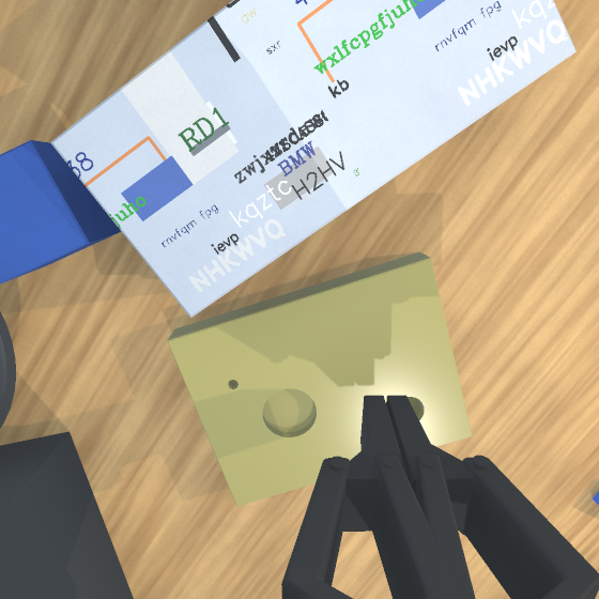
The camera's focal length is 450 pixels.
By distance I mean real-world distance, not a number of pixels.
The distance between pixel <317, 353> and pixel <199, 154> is 9 cm.
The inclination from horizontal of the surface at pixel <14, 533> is 90 deg.
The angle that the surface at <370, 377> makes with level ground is 0 deg.
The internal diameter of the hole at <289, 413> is 2 cm.
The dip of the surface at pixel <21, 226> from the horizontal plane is 0 deg.
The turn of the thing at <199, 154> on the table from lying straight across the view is 34 deg.
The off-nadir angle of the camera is 16 deg.
